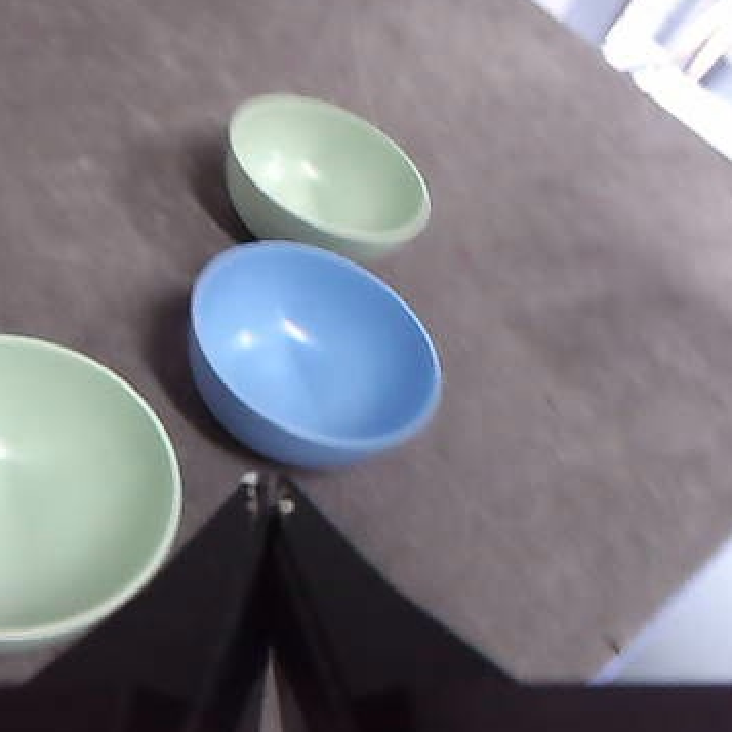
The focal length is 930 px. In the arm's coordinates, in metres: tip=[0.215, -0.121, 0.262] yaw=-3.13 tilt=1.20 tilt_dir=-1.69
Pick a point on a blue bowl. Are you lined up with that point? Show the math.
Blue bowl: at (314, 351)
Where the gripper would land, going straight down: below the image
Error right in the image ≈ 0.114 m
Error up in the image ≈ 0.305 m
Image right, in the arm's axes = (cos(yaw), sin(yaw)) = (cos(-3.13), sin(-3.13)) = (-1.000, -0.012)
Image up, in the arm's axes = (-sin(yaw), cos(yaw)) = (0.012, -1.000)
Move = error right × image right + error up × image up = 0.114 × (-1.000, -0.012) + 0.305 × (0.012, -1.000) = (-0.110, -0.306) m
New position = tip + move = (0.215, -0.121) + (-0.110, -0.306) = (0.105, -0.427) m
Distance to move = √((-0.110)² + (-0.306)²) = 0.325 m
Lined up (within 0.02 m)? 0.325 ≥ 0.02, so no
